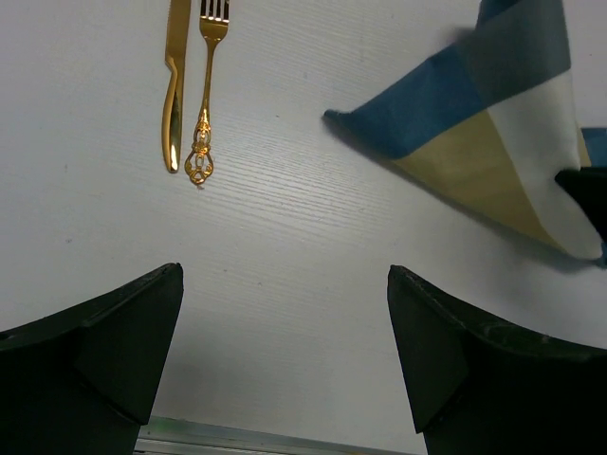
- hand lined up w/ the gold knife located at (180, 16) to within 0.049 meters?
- nope
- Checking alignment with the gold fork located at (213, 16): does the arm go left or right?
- Should be left.
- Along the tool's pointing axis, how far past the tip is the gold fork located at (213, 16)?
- 0.299 meters in the pointing direction.
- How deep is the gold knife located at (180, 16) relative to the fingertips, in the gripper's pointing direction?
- 0.293 meters in the pointing direction.
